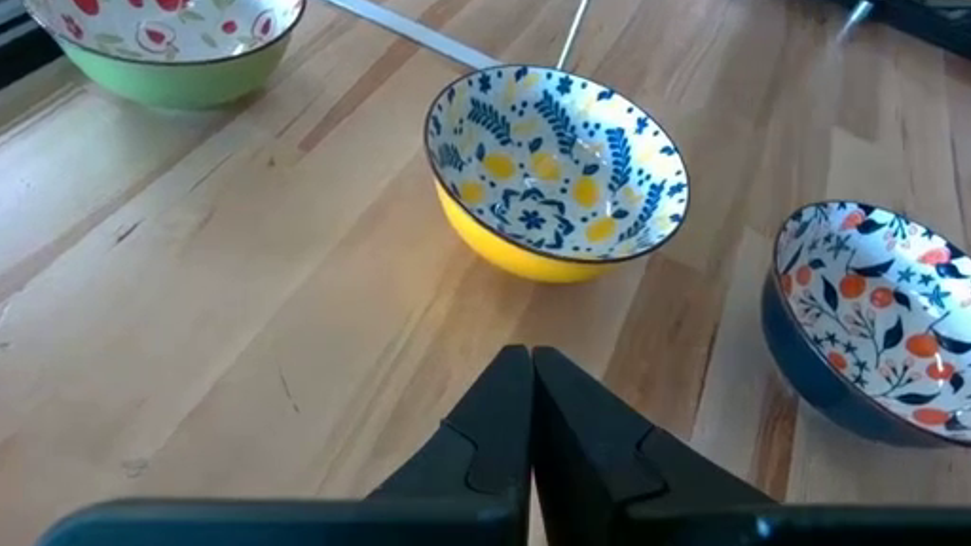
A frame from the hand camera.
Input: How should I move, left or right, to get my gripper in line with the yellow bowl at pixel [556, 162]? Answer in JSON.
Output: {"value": "right"}
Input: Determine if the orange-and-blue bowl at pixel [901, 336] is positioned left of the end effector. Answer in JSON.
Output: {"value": false}
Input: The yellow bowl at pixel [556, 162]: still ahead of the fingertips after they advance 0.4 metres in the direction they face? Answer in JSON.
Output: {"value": false}
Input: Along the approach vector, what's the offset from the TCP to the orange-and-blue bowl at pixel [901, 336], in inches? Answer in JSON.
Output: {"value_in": 6.8}
